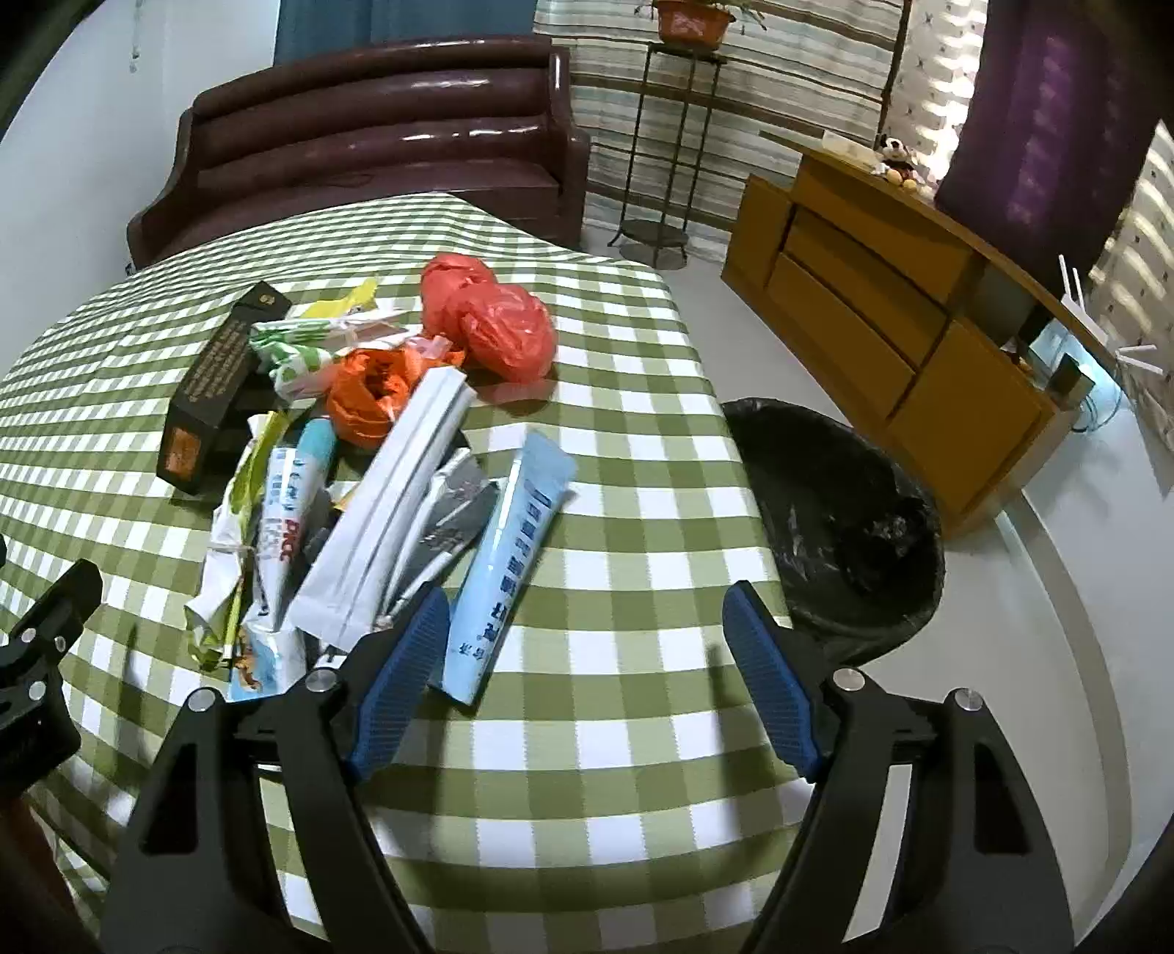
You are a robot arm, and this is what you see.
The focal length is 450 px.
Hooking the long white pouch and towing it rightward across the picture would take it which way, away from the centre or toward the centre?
Toward the centre
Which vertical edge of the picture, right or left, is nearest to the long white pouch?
Left
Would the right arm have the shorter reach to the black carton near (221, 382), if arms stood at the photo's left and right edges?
No
